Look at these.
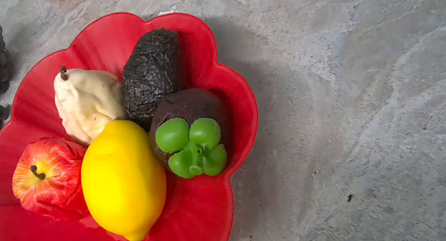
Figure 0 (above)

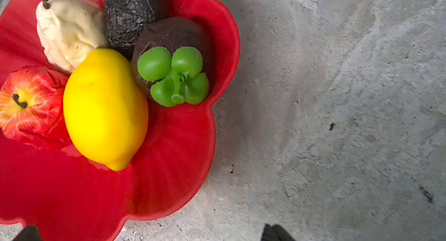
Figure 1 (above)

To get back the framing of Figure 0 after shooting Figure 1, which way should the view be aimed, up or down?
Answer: up
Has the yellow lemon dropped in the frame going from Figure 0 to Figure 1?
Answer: no
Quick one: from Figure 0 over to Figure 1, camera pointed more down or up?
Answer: down
